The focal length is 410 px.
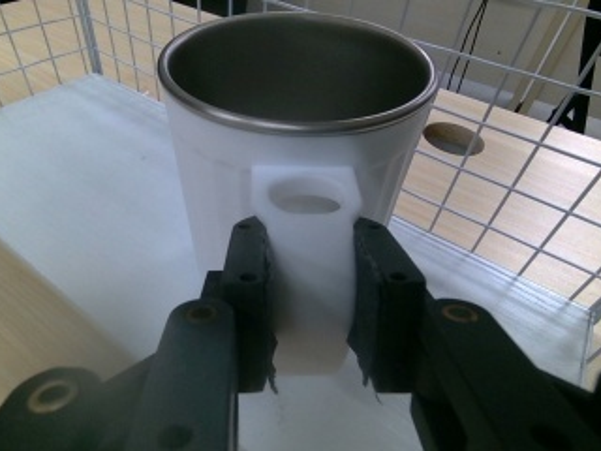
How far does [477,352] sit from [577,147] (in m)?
0.37

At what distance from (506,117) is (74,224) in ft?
1.21

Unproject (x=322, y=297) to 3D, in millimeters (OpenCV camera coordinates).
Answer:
(4, 15, 86)

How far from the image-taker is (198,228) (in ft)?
0.51

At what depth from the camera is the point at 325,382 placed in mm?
170

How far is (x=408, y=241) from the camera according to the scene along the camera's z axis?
0.765ft

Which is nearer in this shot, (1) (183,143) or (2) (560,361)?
(1) (183,143)

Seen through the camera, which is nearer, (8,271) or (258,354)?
(258,354)

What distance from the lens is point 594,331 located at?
0.689 ft

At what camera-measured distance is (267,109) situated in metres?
0.19

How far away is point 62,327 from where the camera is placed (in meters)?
0.19

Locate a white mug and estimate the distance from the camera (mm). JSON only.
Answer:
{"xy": [295, 149], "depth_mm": 92}

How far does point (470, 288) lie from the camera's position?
0.704ft

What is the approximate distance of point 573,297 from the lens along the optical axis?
8.54 inches

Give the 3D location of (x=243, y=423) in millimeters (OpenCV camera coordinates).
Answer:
(-22, 76, 154)

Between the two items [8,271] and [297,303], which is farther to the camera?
[8,271]

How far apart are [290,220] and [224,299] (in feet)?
0.08
